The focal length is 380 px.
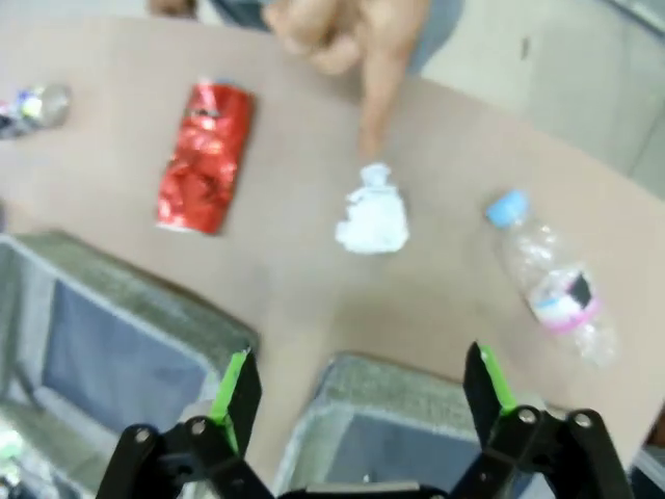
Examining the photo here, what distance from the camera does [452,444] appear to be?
1.020 ft

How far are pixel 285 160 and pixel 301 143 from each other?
0.020m

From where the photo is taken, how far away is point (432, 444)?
1.025ft

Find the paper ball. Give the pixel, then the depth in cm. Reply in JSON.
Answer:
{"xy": [373, 217], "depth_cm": 27.7}

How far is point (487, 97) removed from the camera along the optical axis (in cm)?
111.4

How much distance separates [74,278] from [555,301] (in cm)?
37.6

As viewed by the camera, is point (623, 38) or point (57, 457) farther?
point (623, 38)

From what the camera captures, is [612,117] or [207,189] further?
[612,117]

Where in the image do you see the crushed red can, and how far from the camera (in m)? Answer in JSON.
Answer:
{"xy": [205, 156], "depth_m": 0.285}

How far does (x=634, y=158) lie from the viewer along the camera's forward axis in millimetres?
1058

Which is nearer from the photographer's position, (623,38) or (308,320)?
(308,320)

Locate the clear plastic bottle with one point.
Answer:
(551,274)

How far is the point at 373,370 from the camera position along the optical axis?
297 mm

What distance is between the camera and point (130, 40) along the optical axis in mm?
329

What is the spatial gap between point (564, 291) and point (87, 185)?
451 millimetres

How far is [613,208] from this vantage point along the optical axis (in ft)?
0.939

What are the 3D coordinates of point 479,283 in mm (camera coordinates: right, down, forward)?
(124, 22, 305)

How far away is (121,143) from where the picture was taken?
1.098 feet

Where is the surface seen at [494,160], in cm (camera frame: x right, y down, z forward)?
(13.7, -8.2, 29.7)

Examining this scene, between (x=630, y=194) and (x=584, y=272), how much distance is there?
123 millimetres
